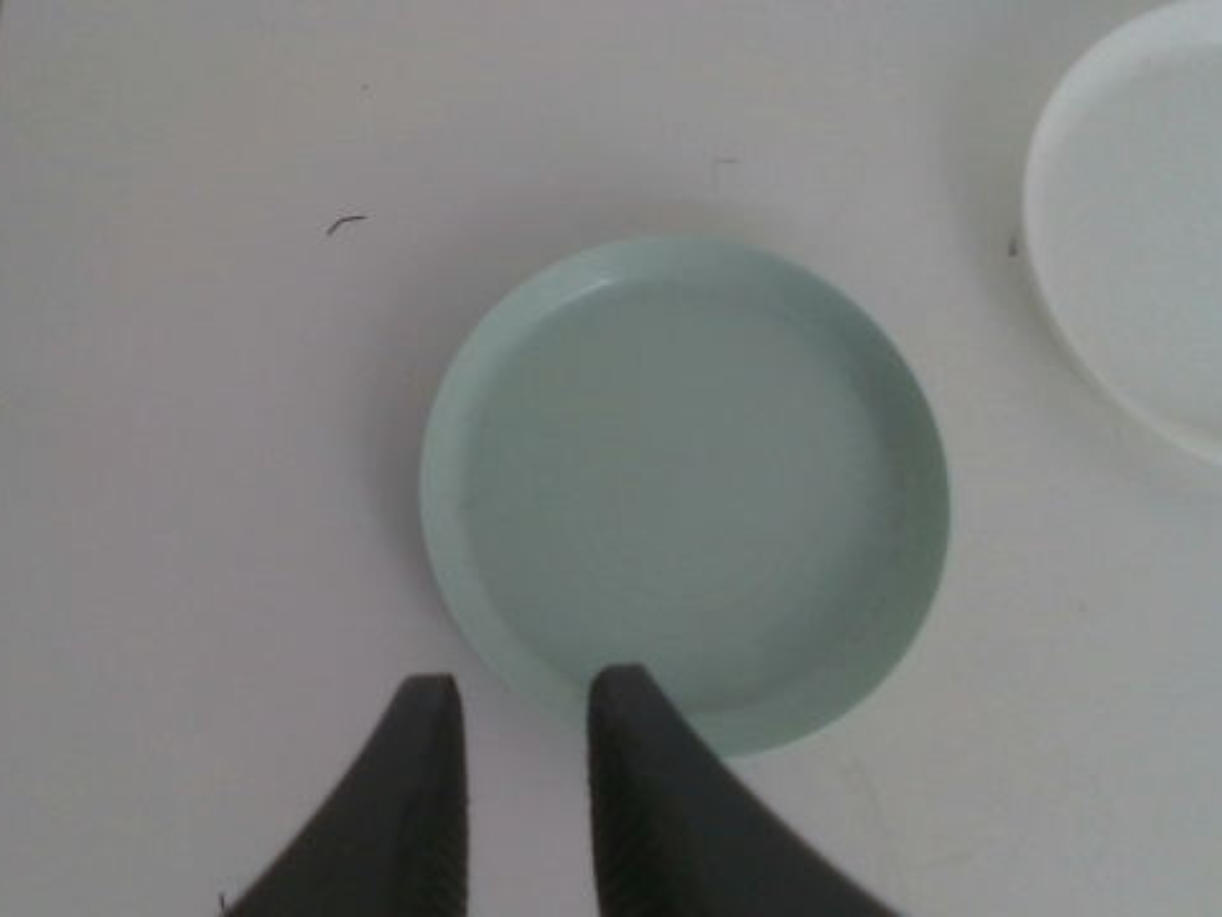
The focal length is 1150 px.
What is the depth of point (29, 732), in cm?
41.0
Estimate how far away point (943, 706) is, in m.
0.405
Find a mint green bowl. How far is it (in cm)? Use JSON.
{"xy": [683, 462], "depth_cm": 42.4}
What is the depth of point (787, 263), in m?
0.422
